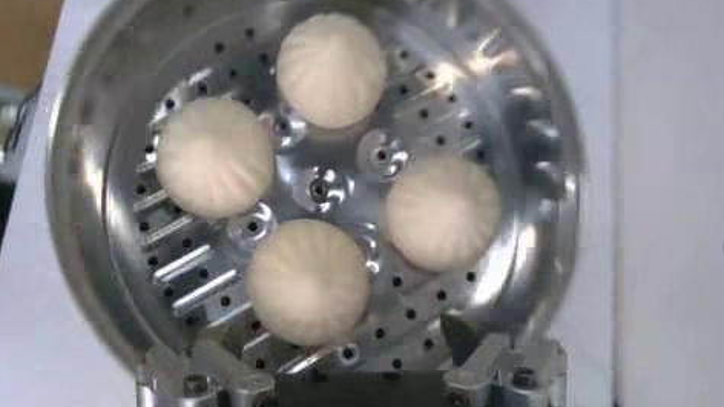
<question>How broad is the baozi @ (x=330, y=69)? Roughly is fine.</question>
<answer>Just about 3 inches.</answer>
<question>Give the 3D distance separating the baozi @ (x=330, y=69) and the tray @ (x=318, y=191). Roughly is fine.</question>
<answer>3 inches or so.</answer>
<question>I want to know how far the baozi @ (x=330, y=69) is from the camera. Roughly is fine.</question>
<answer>Around 12 inches.</answer>
